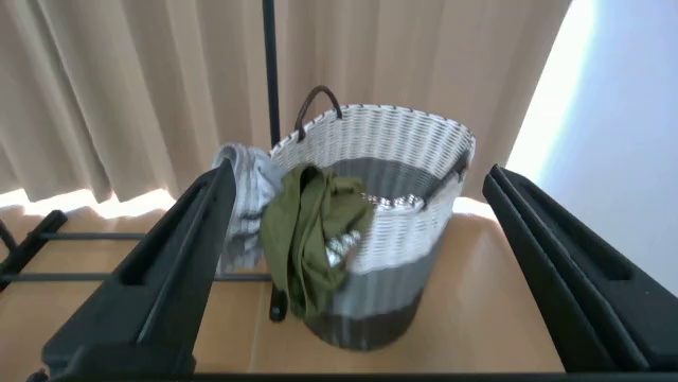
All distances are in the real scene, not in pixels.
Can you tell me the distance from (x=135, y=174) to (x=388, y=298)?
908 millimetres

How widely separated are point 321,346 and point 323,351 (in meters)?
0.012

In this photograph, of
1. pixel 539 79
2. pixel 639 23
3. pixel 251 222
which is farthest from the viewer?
pixel 539 79

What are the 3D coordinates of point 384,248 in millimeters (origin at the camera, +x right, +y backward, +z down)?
(73, -545, 89)

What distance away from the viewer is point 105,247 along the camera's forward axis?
0.954 meters

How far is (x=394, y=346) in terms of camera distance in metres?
0.771

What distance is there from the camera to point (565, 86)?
2.988ft

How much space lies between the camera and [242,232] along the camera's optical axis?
510 millimetres

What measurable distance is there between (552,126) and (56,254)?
1409mm

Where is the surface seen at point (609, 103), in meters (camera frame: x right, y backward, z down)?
(0.624, -0.787, -0.204)

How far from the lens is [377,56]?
1.006m

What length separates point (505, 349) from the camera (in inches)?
30.48

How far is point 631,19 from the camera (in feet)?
2.405

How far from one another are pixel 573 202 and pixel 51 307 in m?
1.323

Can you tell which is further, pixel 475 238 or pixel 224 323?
pixel 475 238

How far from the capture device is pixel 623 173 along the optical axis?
75.4 cm

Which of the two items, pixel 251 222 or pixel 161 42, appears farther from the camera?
pixel 161 42

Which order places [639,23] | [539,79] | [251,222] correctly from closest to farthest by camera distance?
[251,222]
[639,23]
[539,79]

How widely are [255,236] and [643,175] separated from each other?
2.575 ft

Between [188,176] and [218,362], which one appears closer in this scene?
[218,362]

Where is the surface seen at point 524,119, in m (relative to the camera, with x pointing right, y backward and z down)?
(0.554, -1.019, -0.215)

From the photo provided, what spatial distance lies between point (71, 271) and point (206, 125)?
0.530 m

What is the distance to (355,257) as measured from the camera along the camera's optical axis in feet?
1.779
